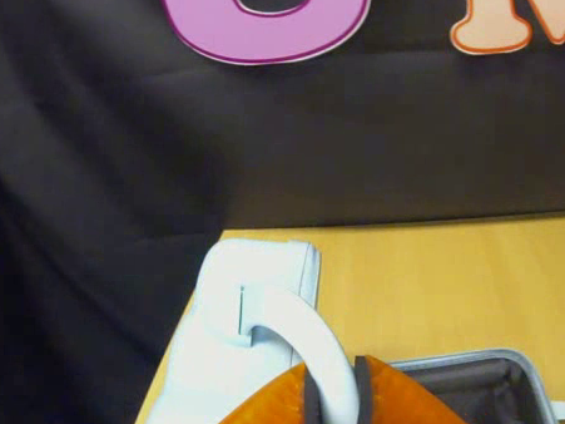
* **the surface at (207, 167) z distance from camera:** 63.7 centimetres
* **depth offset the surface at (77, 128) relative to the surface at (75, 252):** -14.7 centimetres
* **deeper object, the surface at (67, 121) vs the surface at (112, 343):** the surface at (112, 343)
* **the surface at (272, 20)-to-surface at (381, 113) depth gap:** 7.4 centimetres
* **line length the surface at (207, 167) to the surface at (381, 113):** 29.0 centimetres
